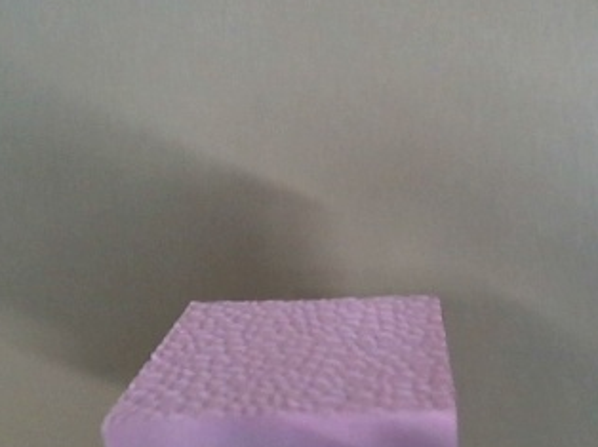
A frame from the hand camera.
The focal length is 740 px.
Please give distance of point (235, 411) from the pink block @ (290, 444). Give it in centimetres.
Roughly 1.1 centimetres.
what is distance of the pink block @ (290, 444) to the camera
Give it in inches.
It's 4.7 inches away.
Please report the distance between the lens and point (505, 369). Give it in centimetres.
It's about 23.7 centimetres away.
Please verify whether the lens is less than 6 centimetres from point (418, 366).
No.
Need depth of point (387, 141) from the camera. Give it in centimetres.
22.0 centimetres or so.
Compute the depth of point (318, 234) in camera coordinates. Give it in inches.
9.0 inches from the camera.
